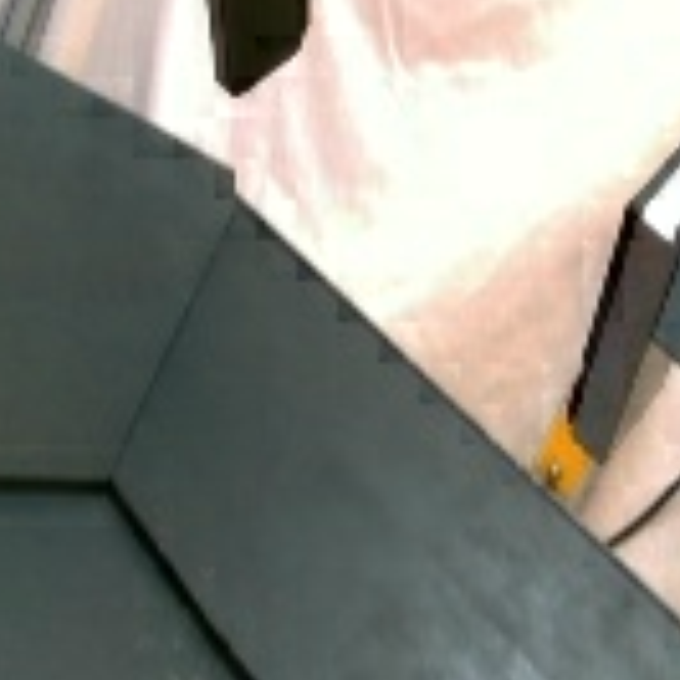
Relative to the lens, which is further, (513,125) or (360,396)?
(513,125)

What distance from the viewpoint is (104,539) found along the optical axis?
49.5 centimetres

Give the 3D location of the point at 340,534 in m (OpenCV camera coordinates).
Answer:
(0.000, 0.092, 0.502)

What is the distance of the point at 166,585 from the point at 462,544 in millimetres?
185

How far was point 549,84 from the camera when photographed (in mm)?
643

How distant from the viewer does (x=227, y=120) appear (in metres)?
0.833

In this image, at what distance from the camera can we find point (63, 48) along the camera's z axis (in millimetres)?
909

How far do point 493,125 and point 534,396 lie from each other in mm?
175

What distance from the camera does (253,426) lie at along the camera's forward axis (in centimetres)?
54.8

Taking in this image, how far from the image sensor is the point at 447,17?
0.702 m

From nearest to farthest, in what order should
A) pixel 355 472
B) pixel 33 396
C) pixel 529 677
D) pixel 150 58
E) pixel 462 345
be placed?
pixel 529 677 < pixel 33 396 < pixel 355 472 < pixel 462 345 < pixel 150 58

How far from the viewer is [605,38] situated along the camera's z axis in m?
0.621

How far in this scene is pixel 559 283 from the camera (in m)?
0.618

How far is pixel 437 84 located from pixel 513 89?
0.238 ft

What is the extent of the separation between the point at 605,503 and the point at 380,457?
0.186 metres

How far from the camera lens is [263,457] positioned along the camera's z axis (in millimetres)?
535

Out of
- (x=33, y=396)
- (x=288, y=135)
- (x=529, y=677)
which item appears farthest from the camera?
(x=288, y=135)

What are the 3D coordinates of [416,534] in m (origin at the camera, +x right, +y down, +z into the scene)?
(0.048, 0.092, 0.501)

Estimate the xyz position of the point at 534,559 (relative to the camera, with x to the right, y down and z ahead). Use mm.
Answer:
(120, 102, 490)

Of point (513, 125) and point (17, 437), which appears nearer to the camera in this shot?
point (17, 437)

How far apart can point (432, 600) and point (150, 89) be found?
1.918 ft

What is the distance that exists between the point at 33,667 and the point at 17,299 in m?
0.179

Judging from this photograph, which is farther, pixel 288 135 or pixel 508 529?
pixel 288 135
